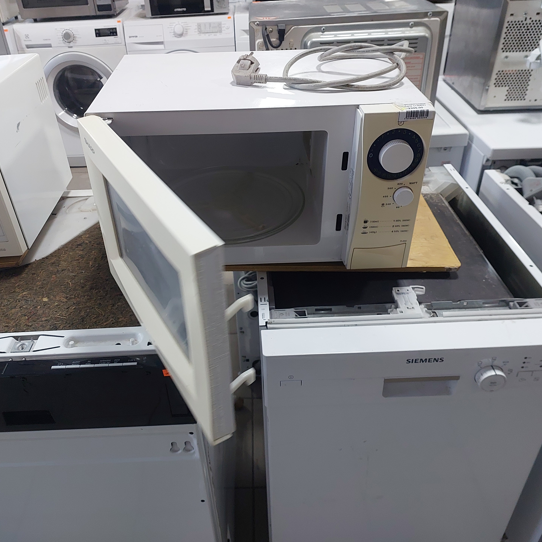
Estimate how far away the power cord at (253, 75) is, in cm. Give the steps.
Endpoints: (232, 69), (406, 66)
Real span ≈ 26.8 cm
Span in pixels = √((406 - 232)² + (69 - 66)²) = 174 px
Focal length ≈ 500 px
Depth = focal length × real span / span in pixels = 500 × 26.8 / 174 = 77.0 cm
